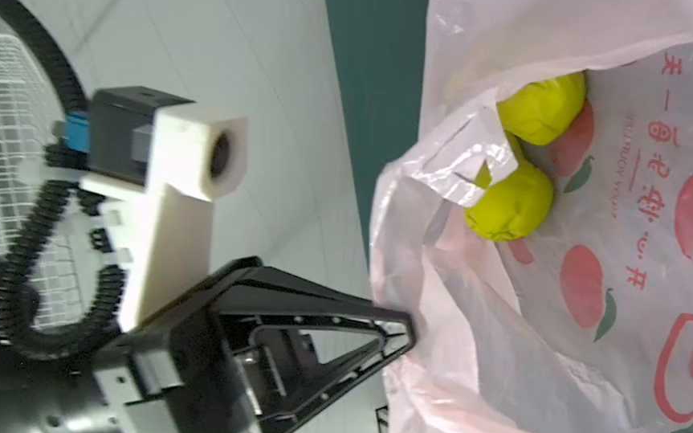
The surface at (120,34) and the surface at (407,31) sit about 0.377 metres from each other.
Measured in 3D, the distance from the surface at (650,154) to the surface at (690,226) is 0.050 metres.
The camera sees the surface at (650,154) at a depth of 0.295 metres.
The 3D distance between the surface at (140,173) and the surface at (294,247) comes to 0.578 metres.
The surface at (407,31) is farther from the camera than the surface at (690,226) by 0.330 metres.
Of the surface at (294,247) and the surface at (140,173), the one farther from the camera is the surface at (294,247).
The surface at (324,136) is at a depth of 0.832 metres.
